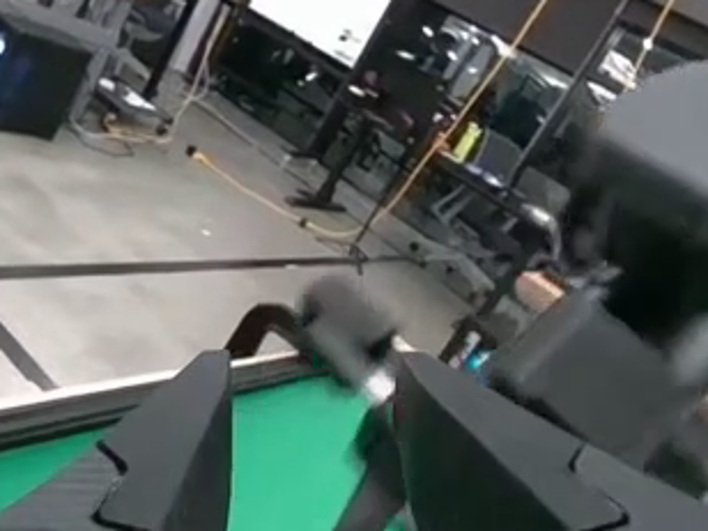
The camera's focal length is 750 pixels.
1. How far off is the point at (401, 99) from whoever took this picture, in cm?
It's 386.4 cm away.
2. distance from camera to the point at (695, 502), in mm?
I'd estimate 69 mm.
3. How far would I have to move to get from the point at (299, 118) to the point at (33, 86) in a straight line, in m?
Roughly 2.440 m.
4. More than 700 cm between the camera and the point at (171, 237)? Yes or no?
No
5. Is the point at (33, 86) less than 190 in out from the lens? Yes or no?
Yes
